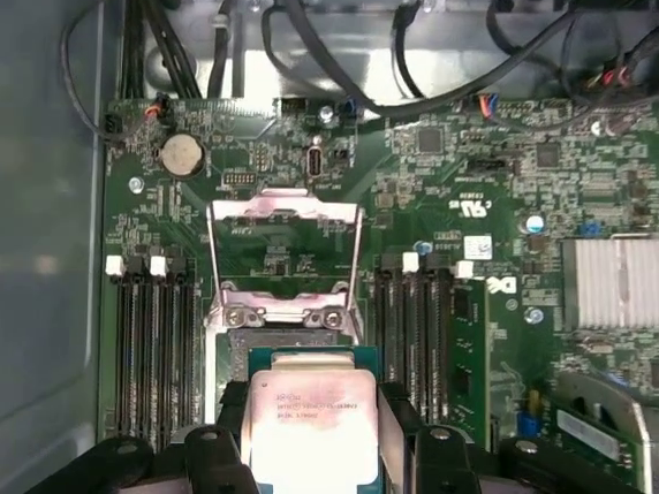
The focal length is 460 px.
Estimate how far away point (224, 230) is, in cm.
22.5
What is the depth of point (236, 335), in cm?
21.8
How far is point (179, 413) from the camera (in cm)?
21.7
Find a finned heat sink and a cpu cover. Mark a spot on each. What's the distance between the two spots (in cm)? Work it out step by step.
Finned heat sink: at (613, 280), depth: about 21.0 cm
Cpu cover: at (286, 202), depth: about 22.5 cm
Difference in the image plane: about 15.6 cm
Depth difference = 22.5 - 21.0 = 1.5 cm
Total distance = sqrt(difference in the image plane^2 + depth difference^2) = sqrt(15.6^2 + 1.5^2) = 15.7 cm
